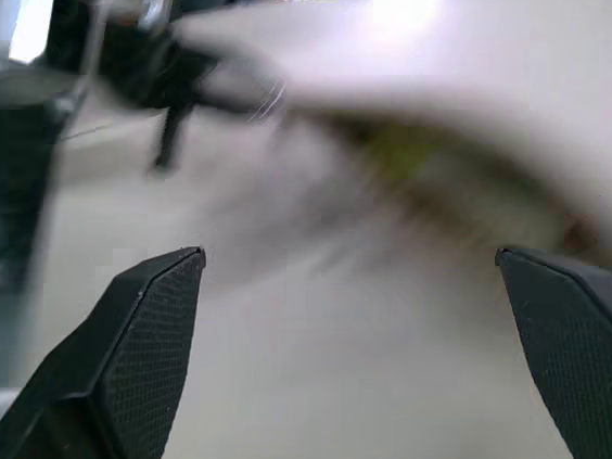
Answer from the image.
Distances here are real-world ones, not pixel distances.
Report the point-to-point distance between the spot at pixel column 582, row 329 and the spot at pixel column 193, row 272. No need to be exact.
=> about 7 cm
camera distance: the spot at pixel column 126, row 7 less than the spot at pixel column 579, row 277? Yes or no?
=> no
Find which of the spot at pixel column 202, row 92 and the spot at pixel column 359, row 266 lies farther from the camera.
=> the spot at pixel column 202, row 92
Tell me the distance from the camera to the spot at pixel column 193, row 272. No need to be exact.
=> about 9 cm
